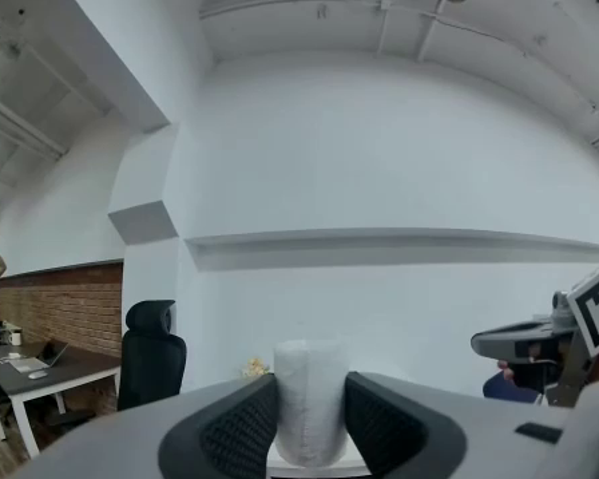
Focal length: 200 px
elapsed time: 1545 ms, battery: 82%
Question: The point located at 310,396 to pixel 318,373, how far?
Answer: About 0.014 m.

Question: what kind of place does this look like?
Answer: an office or workspace

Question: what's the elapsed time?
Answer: 1545 ms

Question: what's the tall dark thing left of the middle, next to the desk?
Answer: a black office chair

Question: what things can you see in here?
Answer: a gripper holding something white, an office chair, a desk, a laptop, a mouse, another handheld device

